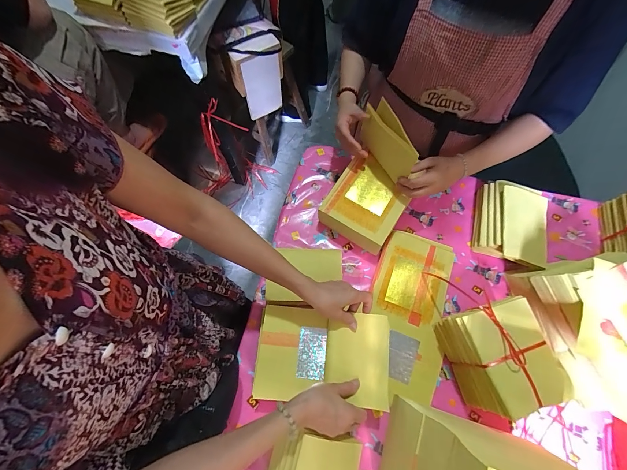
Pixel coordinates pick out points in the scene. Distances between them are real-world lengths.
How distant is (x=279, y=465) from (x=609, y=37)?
89.3cm

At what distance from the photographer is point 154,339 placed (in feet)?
1.01

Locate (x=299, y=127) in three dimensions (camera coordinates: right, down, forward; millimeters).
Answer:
(-82, -640, 1701)

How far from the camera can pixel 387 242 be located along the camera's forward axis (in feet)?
2.17

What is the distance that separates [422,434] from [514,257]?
0.38 metres

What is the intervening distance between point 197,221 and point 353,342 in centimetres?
34.9

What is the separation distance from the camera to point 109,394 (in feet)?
0.82

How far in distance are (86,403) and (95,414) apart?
14mm

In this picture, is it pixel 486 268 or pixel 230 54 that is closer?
pixel 486 268

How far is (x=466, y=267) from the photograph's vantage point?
64.9 cm

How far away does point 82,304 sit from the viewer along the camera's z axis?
0.22 meters

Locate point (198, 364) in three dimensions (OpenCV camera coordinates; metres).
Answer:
(-0.168, 0.189, 0.417)

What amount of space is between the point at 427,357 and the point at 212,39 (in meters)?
1.25

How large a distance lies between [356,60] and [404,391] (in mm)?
726

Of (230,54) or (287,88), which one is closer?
(230,54)

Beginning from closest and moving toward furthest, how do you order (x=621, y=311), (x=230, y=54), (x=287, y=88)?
(x=621, y=311)
(x=230, y=54)
(x=287, y=88)

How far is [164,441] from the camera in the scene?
0.41m

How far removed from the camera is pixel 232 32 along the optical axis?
3.574 feet

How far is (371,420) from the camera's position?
1.795ft

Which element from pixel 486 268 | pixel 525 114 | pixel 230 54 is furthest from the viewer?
pixel 230 54

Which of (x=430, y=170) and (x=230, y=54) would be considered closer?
(x=430, y=170)

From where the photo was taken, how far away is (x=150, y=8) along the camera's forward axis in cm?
76.1

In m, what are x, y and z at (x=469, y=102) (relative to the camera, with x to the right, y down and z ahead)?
(0.301, -0.255, 0.550)
